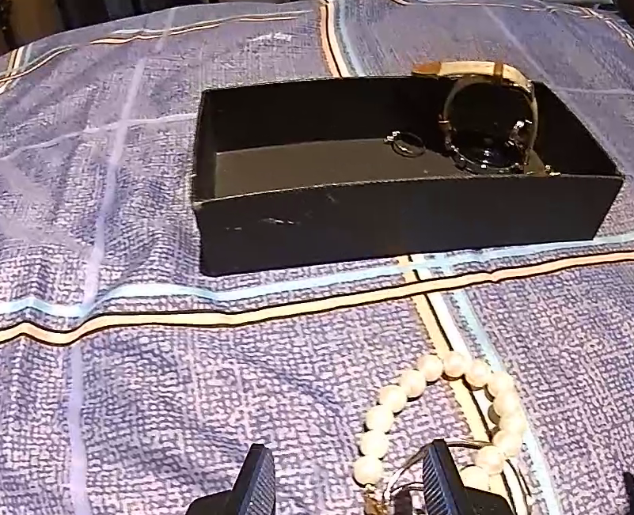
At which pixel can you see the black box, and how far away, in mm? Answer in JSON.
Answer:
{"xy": [400, 207], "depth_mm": 198}

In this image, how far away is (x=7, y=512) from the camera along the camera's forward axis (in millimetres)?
134

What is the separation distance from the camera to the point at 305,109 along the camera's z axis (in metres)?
0.261

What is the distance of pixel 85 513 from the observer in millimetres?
135

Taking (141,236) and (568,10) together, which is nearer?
(141,236)

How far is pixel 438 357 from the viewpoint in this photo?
0.177m

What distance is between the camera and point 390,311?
0.196 metres

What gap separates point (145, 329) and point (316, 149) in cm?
14.2

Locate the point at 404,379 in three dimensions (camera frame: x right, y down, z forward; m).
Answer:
(0.032, 0.044, 0.171)

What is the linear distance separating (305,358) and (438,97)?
0.165m

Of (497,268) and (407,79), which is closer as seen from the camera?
(497,268)

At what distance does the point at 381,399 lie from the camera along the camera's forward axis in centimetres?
16.7

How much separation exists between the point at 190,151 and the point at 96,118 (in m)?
0.089

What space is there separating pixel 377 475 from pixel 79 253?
169 mm

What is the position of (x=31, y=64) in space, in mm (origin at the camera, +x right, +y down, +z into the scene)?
(-270, -192, 379)

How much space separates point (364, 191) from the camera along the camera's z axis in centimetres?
18.9

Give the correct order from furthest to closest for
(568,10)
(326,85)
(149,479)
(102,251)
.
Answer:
1. (568,10)
2. (326,85)
3. (102,251)
4. (149,479)

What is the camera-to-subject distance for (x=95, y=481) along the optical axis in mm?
143

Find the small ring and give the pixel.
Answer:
[405,144]
